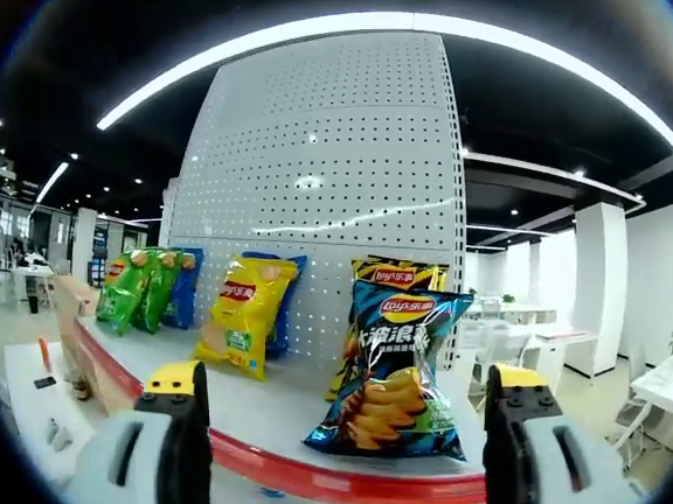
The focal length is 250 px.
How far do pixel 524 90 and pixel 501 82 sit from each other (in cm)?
24.6

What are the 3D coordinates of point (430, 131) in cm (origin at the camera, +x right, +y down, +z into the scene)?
(18.2, -23.9, 41.8)

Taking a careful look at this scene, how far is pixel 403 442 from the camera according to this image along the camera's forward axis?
0.137 meters

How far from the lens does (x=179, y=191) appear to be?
56.5cm

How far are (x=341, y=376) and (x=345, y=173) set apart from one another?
0.352m

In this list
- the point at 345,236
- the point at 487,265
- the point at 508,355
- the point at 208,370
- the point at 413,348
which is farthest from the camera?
the point at 487,265

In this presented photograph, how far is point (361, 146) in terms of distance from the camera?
450 millimetres

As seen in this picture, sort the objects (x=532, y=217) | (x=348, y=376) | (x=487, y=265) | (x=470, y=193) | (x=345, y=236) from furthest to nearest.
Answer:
(x=487, y=265) > (x=532, y=217) > (x=470, y=193) > (x=345, y=236) > (x=348, y=376)

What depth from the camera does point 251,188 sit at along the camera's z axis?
504mm

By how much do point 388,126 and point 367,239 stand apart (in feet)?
0.770

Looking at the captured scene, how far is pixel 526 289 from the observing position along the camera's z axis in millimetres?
4377

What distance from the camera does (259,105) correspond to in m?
0.526

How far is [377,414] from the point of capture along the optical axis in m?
0.152

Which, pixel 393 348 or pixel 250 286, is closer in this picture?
pixel 393 348

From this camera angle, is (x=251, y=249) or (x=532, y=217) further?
(x=532, y=217)

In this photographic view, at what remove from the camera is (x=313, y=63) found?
0.504 metres

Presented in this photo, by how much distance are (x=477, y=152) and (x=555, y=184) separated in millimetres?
1554

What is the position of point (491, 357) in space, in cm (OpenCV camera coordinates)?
(151.3, 106.2, 192.7)

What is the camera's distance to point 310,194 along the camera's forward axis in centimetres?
46.7

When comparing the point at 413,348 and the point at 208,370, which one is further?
the point at 208,370

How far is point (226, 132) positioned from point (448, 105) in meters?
0.539

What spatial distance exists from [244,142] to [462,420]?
25.99 inches

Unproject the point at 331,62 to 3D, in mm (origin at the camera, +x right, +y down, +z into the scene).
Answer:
(-22, -483, 492)
